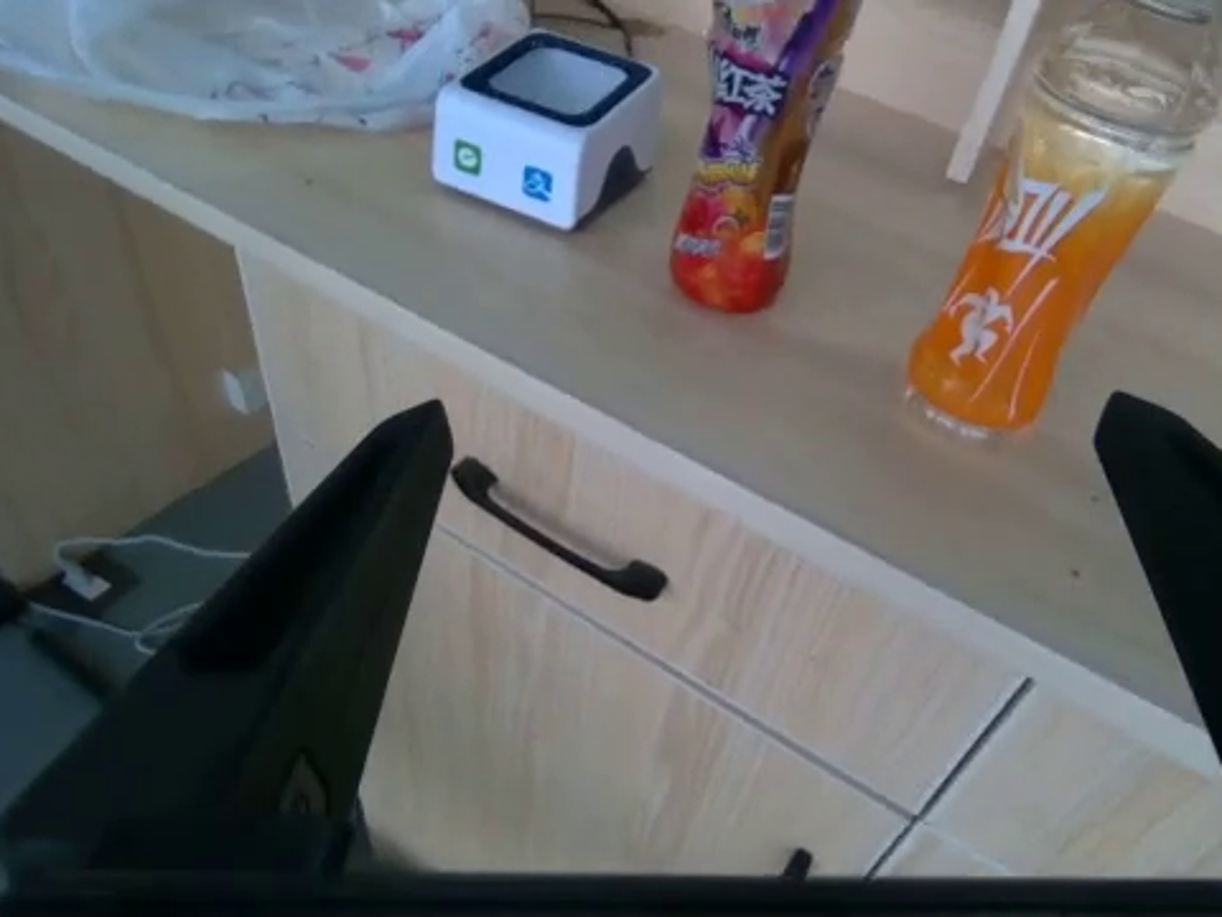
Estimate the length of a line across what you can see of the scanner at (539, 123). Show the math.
Real size ≈ 13.1 cm
Endpoints: (442, 88), (653, 165)
Size in the image = √((653 − 442)² + (165 − 88)²) = 225 px
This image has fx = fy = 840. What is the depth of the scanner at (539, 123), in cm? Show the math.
Distance = focal length × real size / size in the image = 840 × 13.1 / 225 = 48.9 cm
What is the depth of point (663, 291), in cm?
45.8
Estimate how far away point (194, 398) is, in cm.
137.0
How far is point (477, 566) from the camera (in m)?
0.516
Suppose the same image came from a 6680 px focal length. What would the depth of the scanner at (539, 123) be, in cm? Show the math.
Distance = focal length × real size / size in the image = 6680 × 13.1 / 225 = 388.9 cm
